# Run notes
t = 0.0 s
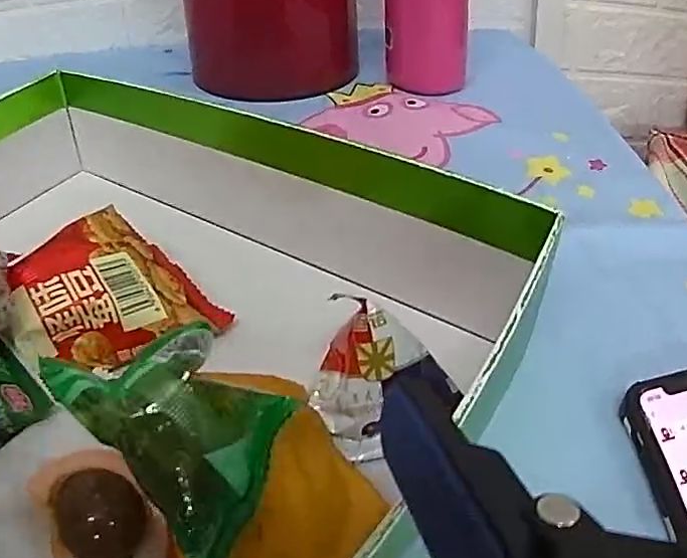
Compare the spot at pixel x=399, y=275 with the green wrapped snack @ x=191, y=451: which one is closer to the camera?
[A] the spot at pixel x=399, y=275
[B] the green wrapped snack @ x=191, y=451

[B]

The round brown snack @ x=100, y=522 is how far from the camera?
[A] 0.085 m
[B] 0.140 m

[B]

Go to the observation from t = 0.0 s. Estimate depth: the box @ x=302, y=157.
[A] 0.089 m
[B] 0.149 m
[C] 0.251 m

[C]

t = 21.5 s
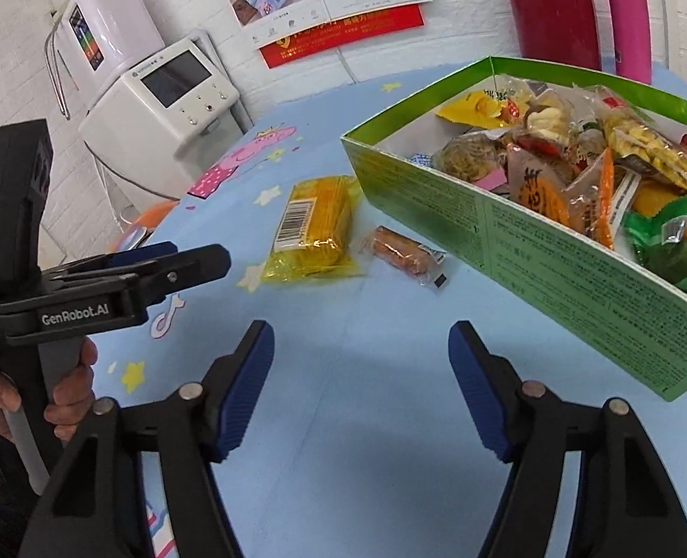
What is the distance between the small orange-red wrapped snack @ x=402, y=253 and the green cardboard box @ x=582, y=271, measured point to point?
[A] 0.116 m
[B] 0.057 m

[A]

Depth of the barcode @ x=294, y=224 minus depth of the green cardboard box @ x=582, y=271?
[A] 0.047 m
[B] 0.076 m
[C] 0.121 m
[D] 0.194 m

[C]

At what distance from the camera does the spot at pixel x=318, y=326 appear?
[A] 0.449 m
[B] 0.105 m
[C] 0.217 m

[C]

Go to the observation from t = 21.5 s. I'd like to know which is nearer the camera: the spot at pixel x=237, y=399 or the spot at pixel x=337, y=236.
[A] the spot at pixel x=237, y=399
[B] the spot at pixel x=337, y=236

[A]

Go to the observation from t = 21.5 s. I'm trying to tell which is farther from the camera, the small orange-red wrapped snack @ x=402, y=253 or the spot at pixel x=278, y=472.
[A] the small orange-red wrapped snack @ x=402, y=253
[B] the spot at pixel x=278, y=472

[A]

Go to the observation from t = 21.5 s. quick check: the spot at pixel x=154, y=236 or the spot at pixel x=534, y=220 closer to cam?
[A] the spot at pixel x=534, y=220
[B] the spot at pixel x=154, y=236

[A]

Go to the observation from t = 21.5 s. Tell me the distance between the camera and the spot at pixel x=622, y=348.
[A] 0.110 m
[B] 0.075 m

[A]

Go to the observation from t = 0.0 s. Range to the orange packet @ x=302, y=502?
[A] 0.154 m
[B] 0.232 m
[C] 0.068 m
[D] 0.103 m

[A]

